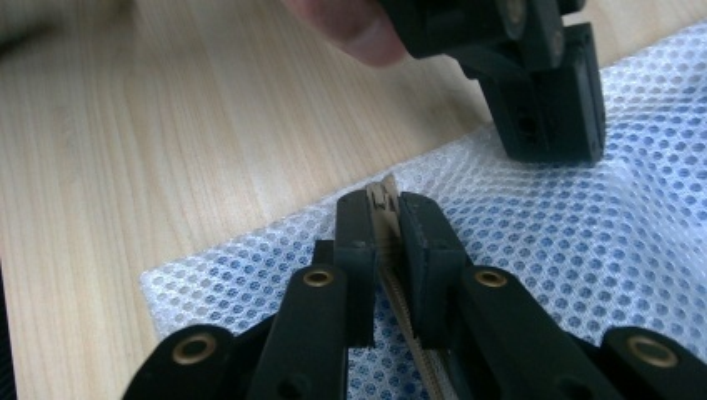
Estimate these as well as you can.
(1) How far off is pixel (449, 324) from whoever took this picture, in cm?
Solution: 7.3 centimetres
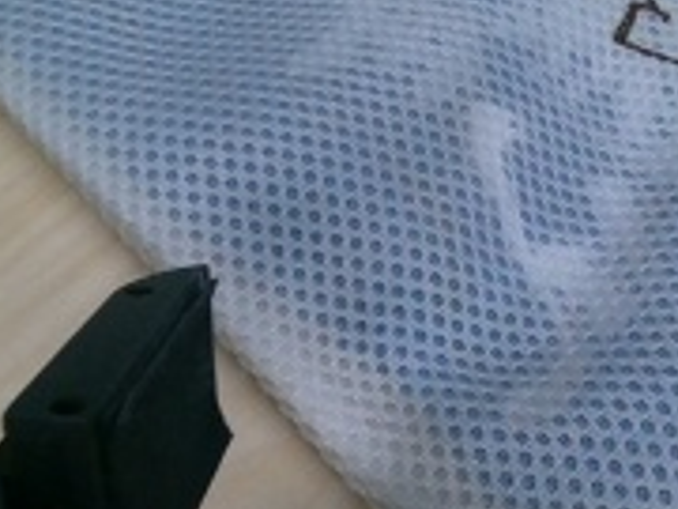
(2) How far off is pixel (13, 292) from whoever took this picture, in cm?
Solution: 17.2 centimetres
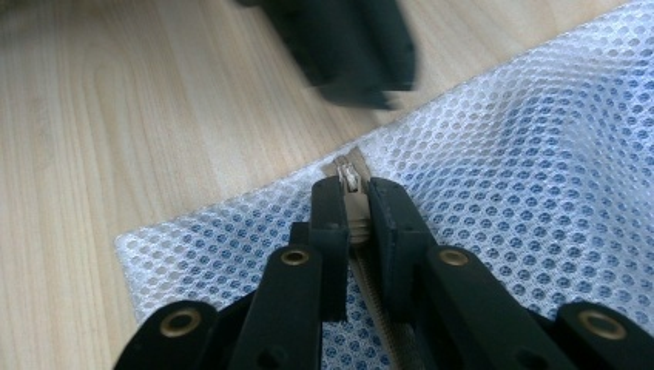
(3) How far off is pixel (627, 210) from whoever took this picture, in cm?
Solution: 9.6 centimetres
